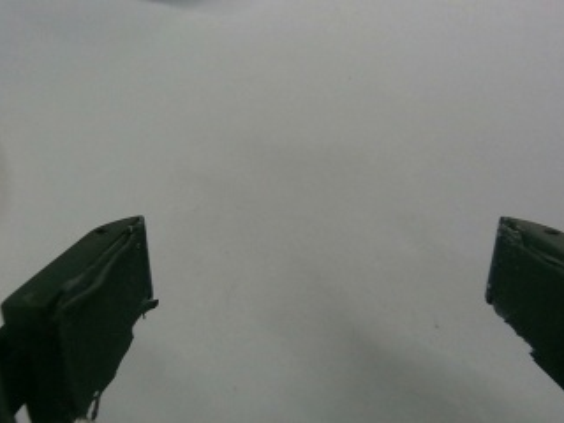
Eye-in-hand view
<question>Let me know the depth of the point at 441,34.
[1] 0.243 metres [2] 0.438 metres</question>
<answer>[1]</answer>
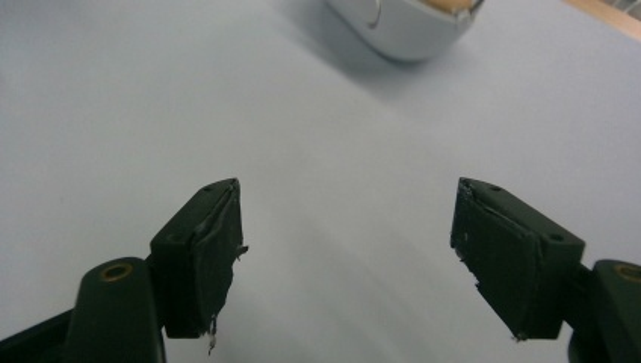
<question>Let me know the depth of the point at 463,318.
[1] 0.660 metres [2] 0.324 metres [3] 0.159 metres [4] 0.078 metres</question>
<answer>[3]</answer>
